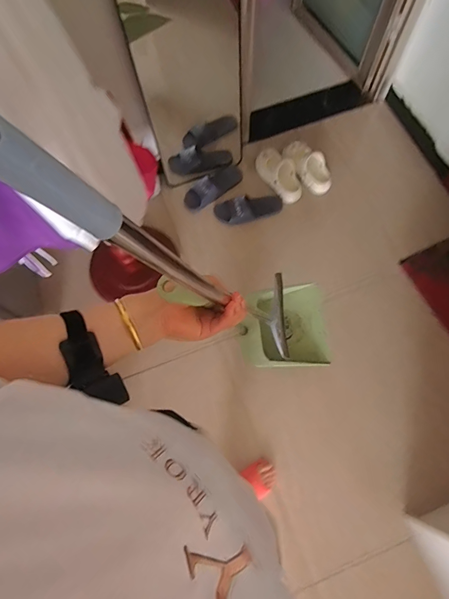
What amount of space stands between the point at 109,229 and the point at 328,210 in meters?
1.387

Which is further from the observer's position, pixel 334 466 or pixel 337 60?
pixel 337 60

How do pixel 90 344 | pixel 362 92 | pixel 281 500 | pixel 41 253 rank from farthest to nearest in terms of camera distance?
pixel 362 92
pixel 281 500
pixel 41 253
pixel 90 344

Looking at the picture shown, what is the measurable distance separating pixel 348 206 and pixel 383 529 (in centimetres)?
112.3

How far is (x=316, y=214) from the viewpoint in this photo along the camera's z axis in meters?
1.479

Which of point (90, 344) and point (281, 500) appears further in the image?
point (281, 500)

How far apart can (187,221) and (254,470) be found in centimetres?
93.7

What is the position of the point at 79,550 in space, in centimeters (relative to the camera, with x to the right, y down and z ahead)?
(-6.6, 11.3, 16.8)

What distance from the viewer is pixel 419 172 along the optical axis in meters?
1.541

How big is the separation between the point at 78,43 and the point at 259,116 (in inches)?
29.72

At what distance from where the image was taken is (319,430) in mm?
1342

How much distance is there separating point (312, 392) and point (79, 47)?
1.346 metres

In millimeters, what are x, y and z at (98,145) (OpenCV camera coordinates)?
(-181, -220, 534)

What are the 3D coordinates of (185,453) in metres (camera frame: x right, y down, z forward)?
(-0.027, 0.105, 0.254)

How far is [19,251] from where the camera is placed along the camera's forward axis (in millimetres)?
904

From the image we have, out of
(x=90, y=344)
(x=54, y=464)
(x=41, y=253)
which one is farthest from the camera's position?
(x=41, y=253)

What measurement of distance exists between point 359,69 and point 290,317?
117.0 centimetres

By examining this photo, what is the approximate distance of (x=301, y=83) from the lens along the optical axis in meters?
1.564

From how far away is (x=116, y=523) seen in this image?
0.186 metres

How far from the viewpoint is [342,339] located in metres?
1.435

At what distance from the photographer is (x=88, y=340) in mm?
383

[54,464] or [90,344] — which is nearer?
[54,464]

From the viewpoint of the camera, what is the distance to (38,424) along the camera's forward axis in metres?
0.206
